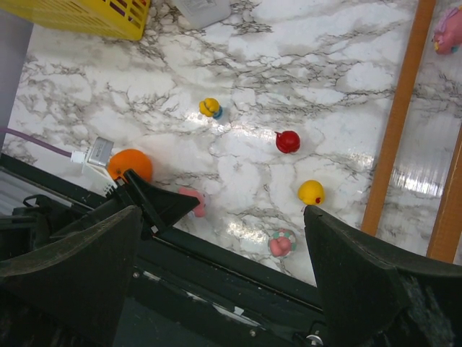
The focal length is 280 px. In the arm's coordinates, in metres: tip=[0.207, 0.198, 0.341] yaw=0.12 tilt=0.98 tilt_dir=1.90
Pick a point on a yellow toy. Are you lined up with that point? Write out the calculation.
Yellow toy: at (310, 193)
Where the gripper would land, going straight down: (288, 201)
Gap right in the image ~ 0.037 m
Gap up in the image ~ 0.013 m
Image right, in the arm's axes = (cos(yaw), sin(yaw)) = (cos(0.12), sin(0.12)) = (0.993, 0.120)
Image up, in the arm's axes = (-sin(yaw), cos(yaw)) = (-0.120, 0.993)
Move = gap right * image right + gap up * image up = 0.037 * (0.993, 0.120) + 0.013 * (-0.120, 0.993) = (0.035, 0.017) m
Goal = tip + move = (0.207, 0.198) + (0.035, 0.017) = (0.242, 0.215) m
Length of the move = sqrt(0.035**2 + 0.017**2) = 0.039 m
Lined up (within 0.02 m)? 0.039 >= 0.02, so no
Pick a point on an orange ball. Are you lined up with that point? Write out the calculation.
Orange ball: at (127, 159)
Where the gripper would land, going straight down: (288, 201)
Gap right in the image ~ -0.260 m
Gap up in the image ~ 0.073 m
Image right, in the arm's axes = (cos(yaw), sin(yaw)) = (cos(0.12), sin(0.12)) = (0.993, 0.120)
Image up, in the arm's axes = (-sin(yaw), cos(yaw)) = (-0.120, 0.993)
Move = gap right * image right + gap up * image up = -0.260 * (0.993, 0.120) + 0.073 * (-0.120, 0.993) = (-0.267, 0.041) m
Goal = tip + move = (0.207, 0.198) + (-0.267, 0.041) = (-0.060, 0.239) m
Length of the move = sqrt((-0.267)**2 + 0.041**2) = 0.270 m
Lined up (within 0.02 m)? 0.270 >= 0.02, so no
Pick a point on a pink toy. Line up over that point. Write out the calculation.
Pink toy: at (448, 30)
Where the gripper would land, going straight down: (288, 201)
Gap right in the image ~ 0.206 m
Gap up in the image ~ 0.207 m
Image right, in the arm's axes = (cos(yaw), sin(yaw)) = (cos(0.12), sin(0.12)) = (0.993, 0.120)
Image up, in the arm's axes = (-sin(yaw), cos(yaw)) = (-0.120, 0.993)
Move = gap right * image right + gap up * image up = 0.206 * (0.993, 0.120) + 0.207 * (-0.120, 0.993) = (0.180, 0.230) m
Goal = tip + move = (0.207, 0.198) + (0.180, 0.230) = (0.387, 0.428) m
Length of the move = sqrt(0.180**2 + 0.230**2) = 0.292 m
Lined up before the move (within 0.02 m)? 0.292 >= 0.02, so no
